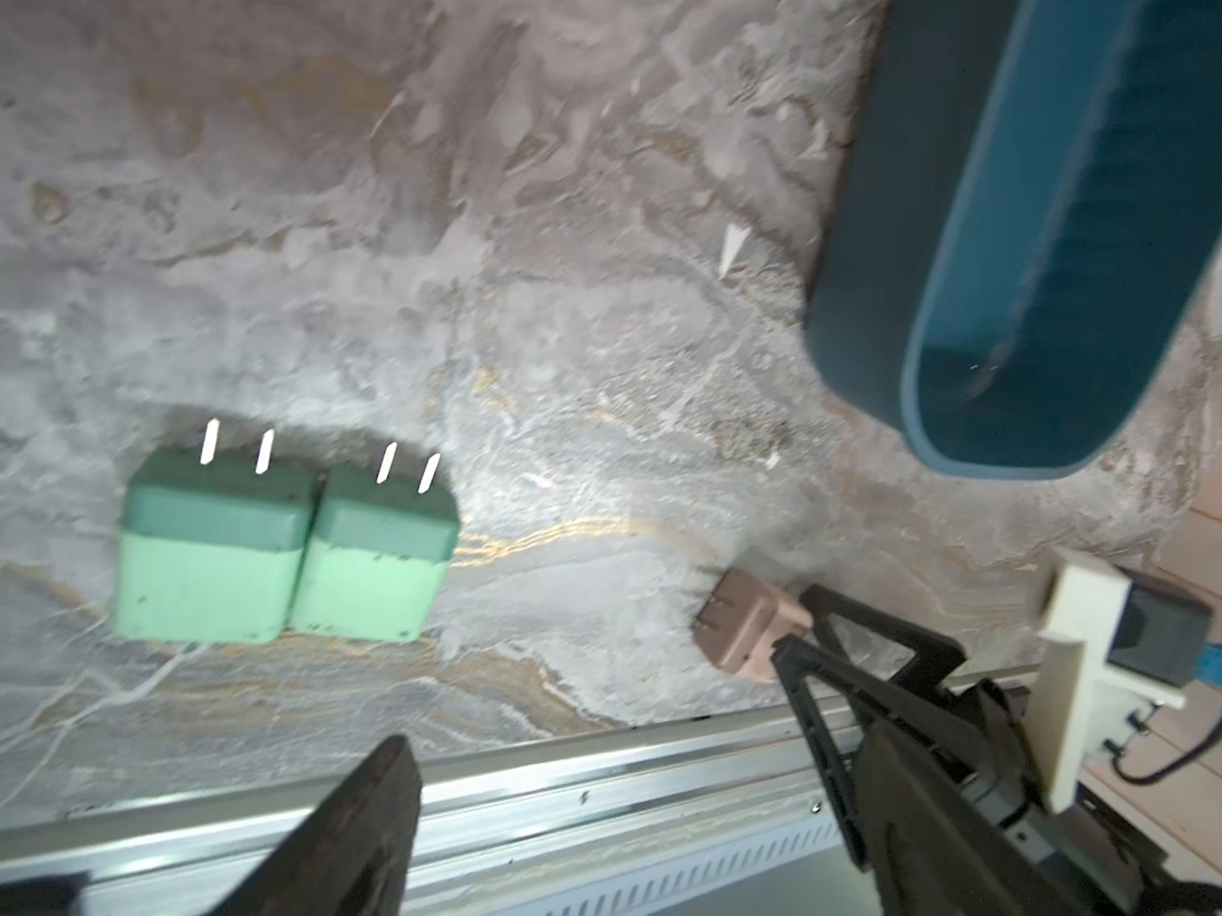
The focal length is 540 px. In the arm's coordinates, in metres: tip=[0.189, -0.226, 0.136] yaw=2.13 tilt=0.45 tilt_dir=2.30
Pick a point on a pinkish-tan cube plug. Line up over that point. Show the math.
Pinkish-tan cube plug: pixel (751, 613)
Going straight down, the gripper lands at: (498, 466)
Offset right in the image ≈ 0.102 m
Offset up in the image ≈ -0.082 m
Image right, in the arm's axes = (cos(yaw), sin(yaw)) = (cos(2.13), sin(2.13)) = (-0.531, 0.848)
Image up, in the arm's axes = (-sin(yaw), cos(yaw)) = (-0.848, -0.531)
Move = offset right × image right + offset up × image up = 0.102 × (-0.531, 0.848) + (-0.082) × (-0.848, -0.531) = (0.015, 0.130) m
New position = tip + move = (0.189, -0.226) + (0.015, 0.130) = (0.204, -0.096) m
Length of the move = √(0.015² + 0.130²) = 0.131 m
Lined up already (within 0.02 m)? 0.131 ≥ 0.02, so no
